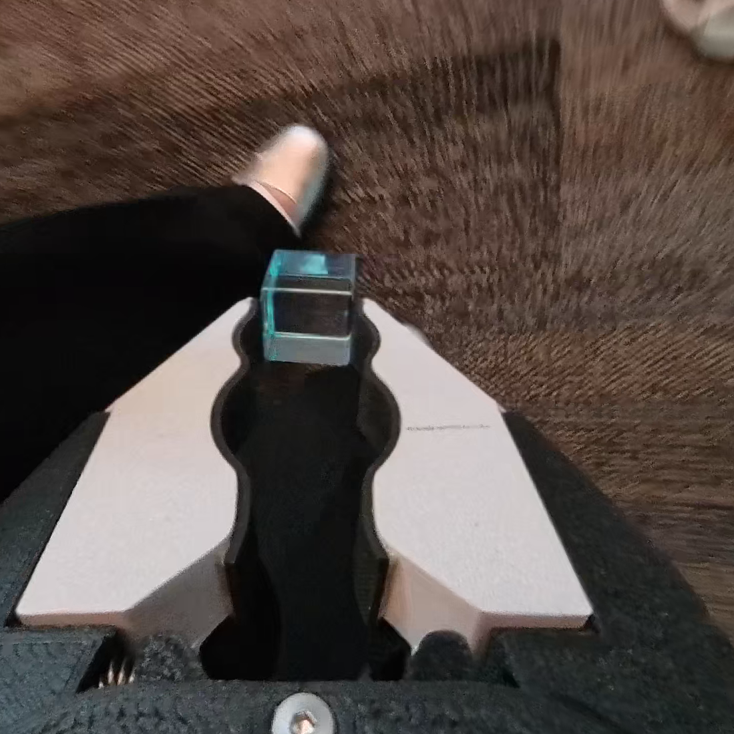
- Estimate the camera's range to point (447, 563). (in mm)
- Approx. 71 millimeters
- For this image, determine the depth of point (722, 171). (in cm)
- Approx. 49.9 centimeters
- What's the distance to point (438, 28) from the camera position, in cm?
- Approx. 50.6 centimeters
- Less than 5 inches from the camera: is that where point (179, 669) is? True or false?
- True
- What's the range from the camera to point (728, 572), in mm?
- Approx. 603 millimeters
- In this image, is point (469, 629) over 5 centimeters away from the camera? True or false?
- True
